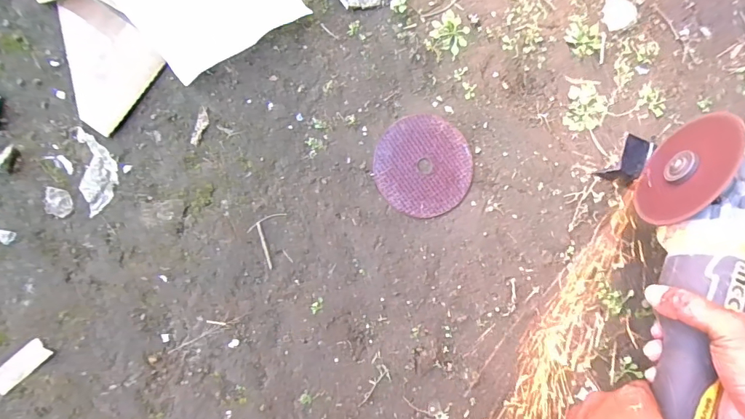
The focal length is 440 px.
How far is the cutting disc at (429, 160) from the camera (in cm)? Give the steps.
Edges: (423, 114), (423, 218)
True size ~ 10.6 cm
Size in pixels = 218 - 114 = 104 px
Distance from the camera = focal length * true size / size in pixels = 440 * 10.6 / 104 = 44.8 cm
